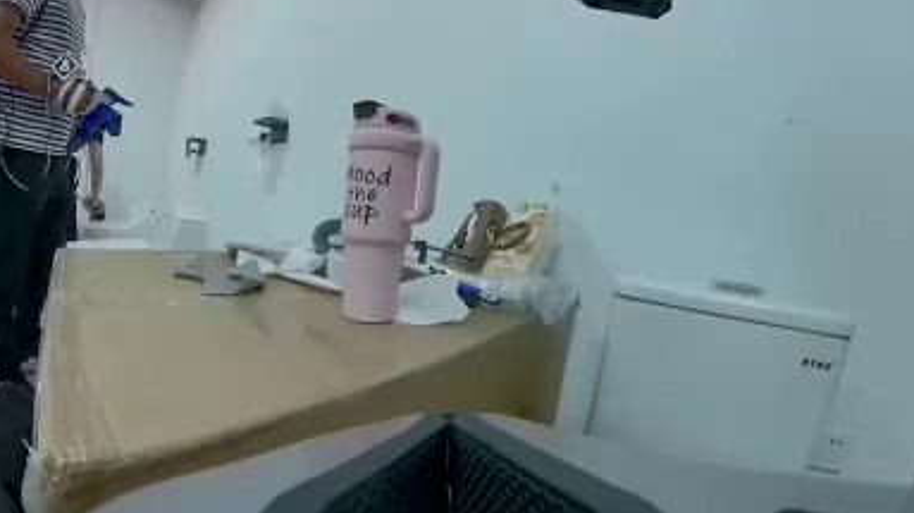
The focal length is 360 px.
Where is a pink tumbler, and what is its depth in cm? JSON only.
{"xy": [378, 211], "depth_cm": 41.2}
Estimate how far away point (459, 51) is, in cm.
95.8
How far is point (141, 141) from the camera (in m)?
2.549
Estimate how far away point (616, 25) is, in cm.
70.3
